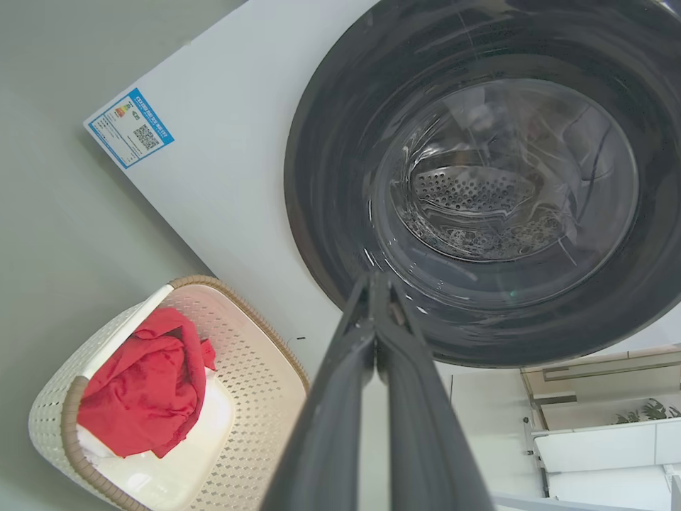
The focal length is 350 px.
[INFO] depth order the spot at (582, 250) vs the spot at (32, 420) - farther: the spot at (582, 250)
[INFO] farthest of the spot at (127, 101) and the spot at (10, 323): the spot at (127, 101)
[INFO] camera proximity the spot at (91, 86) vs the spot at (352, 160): the spot at (352, 160)
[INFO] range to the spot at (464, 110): 14 in
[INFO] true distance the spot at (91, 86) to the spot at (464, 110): 21 in
